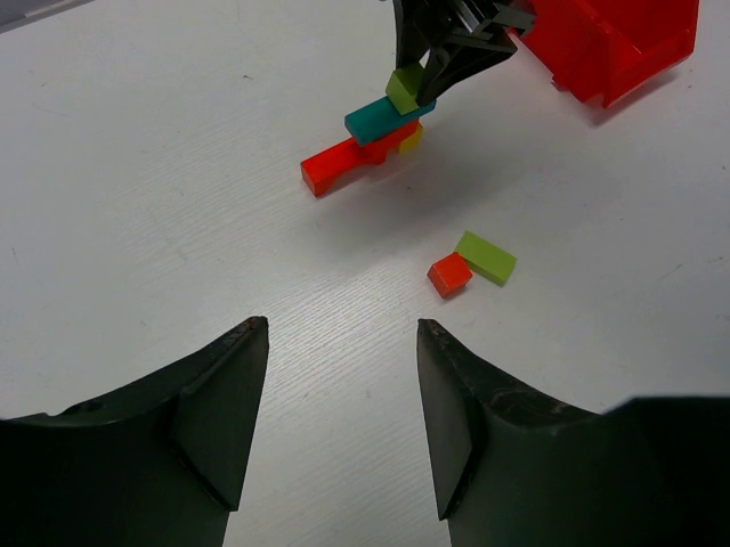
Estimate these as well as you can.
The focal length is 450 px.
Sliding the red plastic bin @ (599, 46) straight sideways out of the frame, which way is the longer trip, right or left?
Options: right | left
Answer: left
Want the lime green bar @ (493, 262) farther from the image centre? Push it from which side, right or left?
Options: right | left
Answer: left
